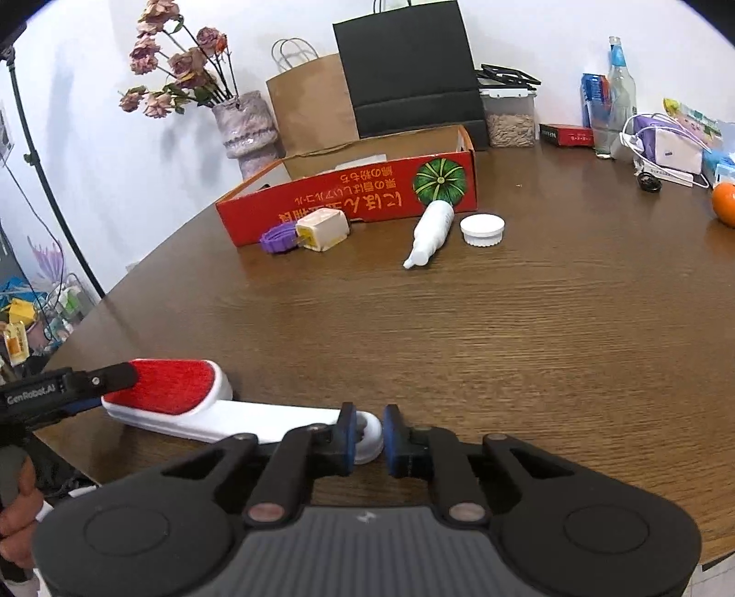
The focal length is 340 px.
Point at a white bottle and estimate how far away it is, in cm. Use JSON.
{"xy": [432, 228], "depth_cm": 29.2}
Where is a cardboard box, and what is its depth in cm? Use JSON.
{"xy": [394, 175], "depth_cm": 33.8}
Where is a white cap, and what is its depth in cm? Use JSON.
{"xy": [481, 228], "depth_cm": 28.3}
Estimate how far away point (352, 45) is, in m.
0.489
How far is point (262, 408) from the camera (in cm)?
15.9
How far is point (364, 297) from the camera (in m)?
0.271
